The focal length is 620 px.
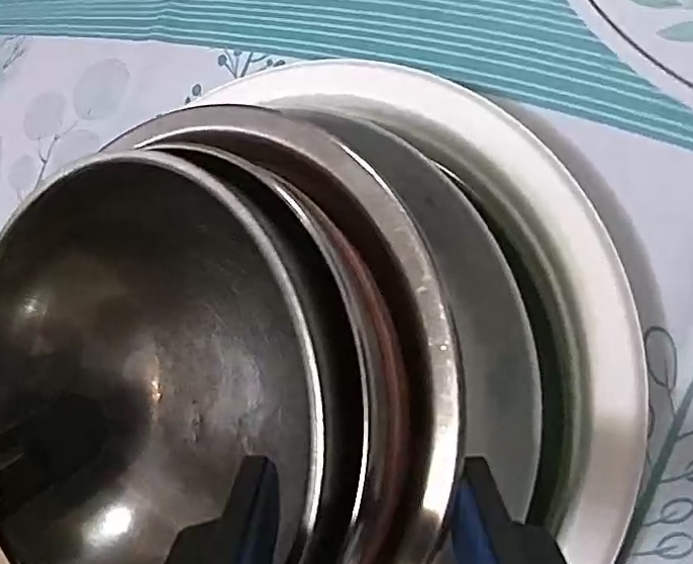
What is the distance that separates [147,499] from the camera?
15.3 centimetres

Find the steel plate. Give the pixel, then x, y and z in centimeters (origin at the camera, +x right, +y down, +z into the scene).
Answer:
(511, 324), at (3.5, 0.9, 12.7)

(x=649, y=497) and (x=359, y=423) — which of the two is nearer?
(x=359, y=423)

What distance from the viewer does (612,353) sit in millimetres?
144

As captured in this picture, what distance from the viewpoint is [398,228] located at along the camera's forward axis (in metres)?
0.118

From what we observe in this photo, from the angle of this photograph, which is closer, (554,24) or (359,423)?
(359,423)

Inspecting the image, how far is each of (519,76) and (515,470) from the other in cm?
12.7

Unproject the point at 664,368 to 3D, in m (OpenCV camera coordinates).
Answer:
(0.088, 0.023, 0.154)

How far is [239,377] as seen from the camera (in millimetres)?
142

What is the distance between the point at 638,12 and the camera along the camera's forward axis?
17.4 cm

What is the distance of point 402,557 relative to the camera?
109mm

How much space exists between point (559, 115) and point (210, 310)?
12.0 centimetres

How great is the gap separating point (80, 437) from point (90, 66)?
216 millimetres

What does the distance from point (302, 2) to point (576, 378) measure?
0.178m

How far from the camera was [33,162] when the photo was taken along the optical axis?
11.45 inches

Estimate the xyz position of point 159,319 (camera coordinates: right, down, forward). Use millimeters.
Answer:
(-47, 9, 149)

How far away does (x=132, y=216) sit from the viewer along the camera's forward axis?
13.7 cm

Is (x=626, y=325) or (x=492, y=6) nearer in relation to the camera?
(x=626, y=325)
